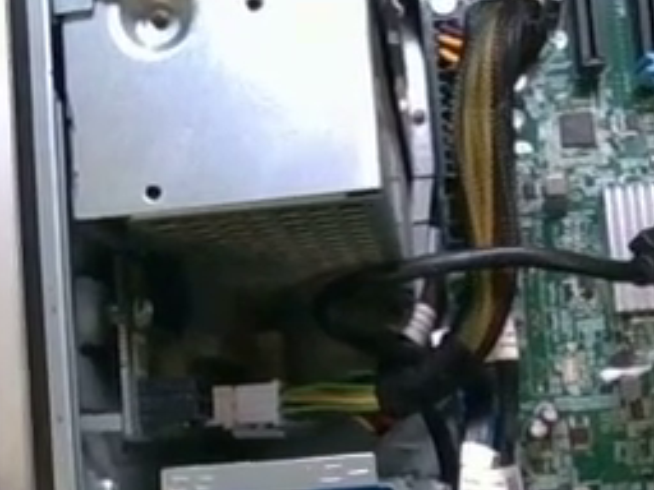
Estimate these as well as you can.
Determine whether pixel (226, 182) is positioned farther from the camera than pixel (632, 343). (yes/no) no
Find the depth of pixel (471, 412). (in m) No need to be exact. 0.29 meters
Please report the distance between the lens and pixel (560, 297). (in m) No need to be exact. 0.34 meters
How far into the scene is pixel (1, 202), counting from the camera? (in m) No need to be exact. 0.40 meters
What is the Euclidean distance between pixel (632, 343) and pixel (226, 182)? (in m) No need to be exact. 0.18 meters
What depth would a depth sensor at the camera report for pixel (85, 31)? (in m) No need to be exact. 0.22 meters
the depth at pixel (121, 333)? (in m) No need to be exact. 0.23 meters
